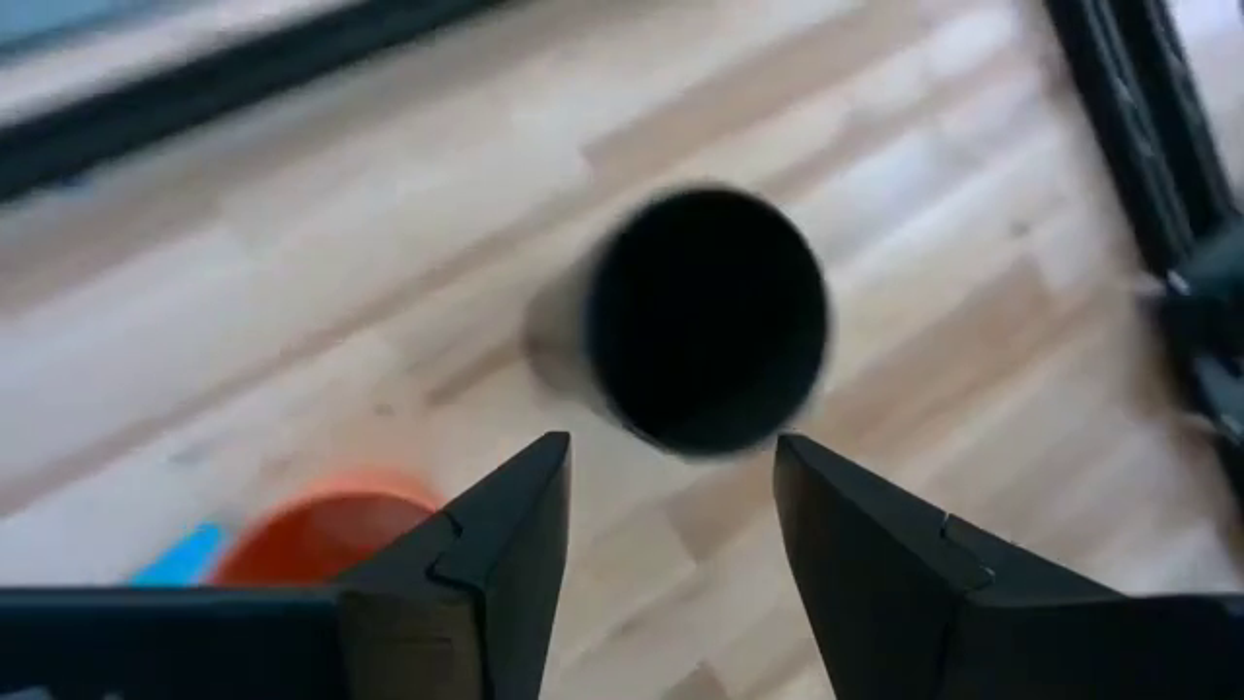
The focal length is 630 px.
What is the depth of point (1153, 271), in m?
0.425
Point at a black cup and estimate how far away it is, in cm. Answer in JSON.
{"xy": [704, 321], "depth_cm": 23.9}
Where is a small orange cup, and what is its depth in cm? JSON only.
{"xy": [321, 539], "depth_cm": 16.8}
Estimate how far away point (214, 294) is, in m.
0.248
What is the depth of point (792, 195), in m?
0.336
